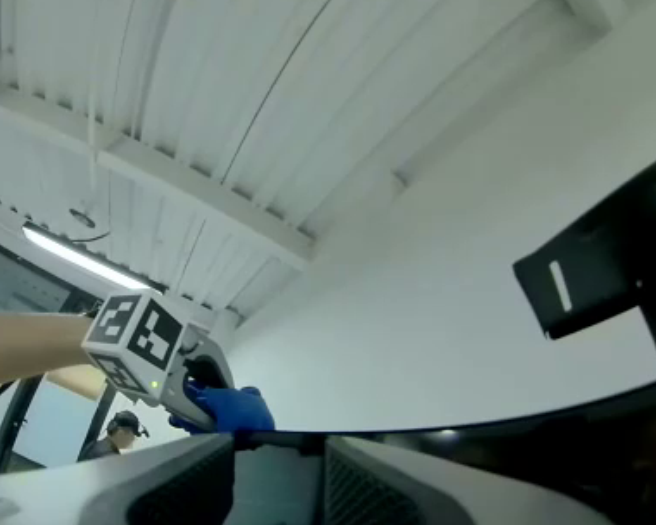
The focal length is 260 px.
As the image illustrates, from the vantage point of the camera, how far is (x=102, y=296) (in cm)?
214.7

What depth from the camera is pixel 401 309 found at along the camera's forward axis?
0.87 meters

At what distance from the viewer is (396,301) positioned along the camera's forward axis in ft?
2.99

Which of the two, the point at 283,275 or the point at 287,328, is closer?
the point at 287,328

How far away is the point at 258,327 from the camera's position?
1891mm

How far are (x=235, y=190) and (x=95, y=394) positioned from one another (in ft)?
7.95

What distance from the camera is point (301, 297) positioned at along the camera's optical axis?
4.980 feet

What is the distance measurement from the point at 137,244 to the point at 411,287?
7.027 ft

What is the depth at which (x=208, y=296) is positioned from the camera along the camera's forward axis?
7.794 feet

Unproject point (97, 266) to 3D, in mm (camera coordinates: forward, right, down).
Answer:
(1403, -1577, -37)

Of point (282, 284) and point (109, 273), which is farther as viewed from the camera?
point (282, 284)

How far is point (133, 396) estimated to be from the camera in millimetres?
182

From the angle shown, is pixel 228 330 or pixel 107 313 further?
pixel 228 330

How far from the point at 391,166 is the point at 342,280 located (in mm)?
607

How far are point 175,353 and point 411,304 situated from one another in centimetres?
76.6

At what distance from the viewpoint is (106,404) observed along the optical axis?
5.610 feet

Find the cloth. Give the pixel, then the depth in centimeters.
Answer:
(228, 410), 26.7 centimeters

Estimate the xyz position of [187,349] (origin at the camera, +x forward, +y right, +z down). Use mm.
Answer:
(248, -154, 93)
